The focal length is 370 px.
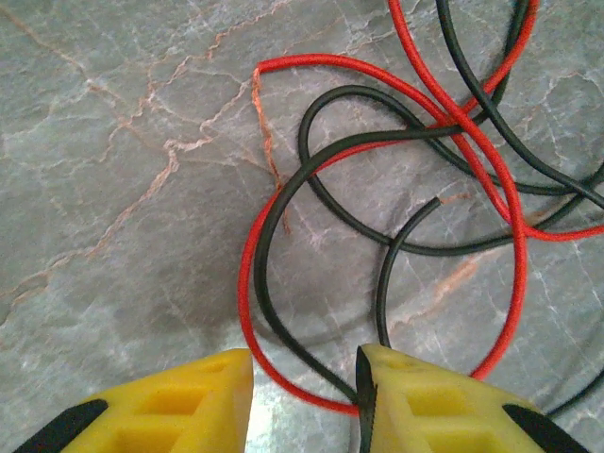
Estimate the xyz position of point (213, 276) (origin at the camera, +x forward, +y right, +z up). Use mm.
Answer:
(120, -27, -16)

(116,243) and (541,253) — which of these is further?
(541,253)

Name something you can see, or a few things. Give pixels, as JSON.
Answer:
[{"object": "red strand", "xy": [243, 293]}, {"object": "black strand", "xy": [261, 283]}]

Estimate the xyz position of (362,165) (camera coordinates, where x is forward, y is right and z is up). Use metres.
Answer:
(0.125, 0.022, 0.021)

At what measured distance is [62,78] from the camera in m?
0.107

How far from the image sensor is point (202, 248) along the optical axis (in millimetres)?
118

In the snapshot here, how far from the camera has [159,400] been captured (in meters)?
0.072

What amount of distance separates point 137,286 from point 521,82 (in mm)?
149

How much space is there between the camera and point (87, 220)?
11.2 centimetres

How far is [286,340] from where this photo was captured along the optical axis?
122mm

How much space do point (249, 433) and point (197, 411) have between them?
76 millimetres

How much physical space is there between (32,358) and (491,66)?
0.586 ft

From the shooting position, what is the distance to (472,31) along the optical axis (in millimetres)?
127

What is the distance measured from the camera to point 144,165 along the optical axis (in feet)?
0.371

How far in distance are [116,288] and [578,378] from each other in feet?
0.583

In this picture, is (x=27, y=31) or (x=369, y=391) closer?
(x=369, y=391)

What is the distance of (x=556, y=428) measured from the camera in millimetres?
56

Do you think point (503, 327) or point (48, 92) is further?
point (503, 327)
